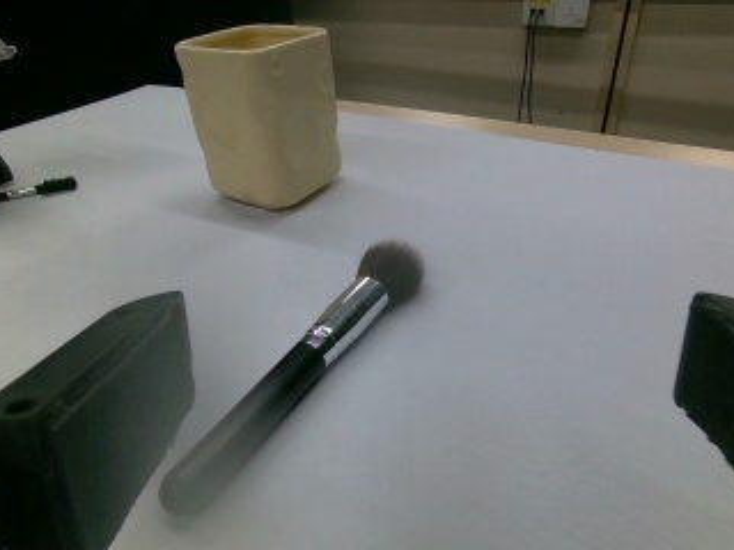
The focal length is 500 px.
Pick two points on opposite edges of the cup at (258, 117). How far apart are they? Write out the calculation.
Actual size ≈ 9.9 cm
Edge pixels: (196, 132), (336, 100)
Size in the image = √((336 − 196)² + (132 − 100)²) = 144 px
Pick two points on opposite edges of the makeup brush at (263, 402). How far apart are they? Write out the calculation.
Actual size ≈ 15.5 cm
Edge pixels: (164, 504), (412, 250)
Size in the image = √((412 − 164)² + (504 − 250)²) = 355 px
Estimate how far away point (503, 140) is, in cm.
44.5
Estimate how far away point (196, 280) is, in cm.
29.0
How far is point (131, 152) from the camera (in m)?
0.472
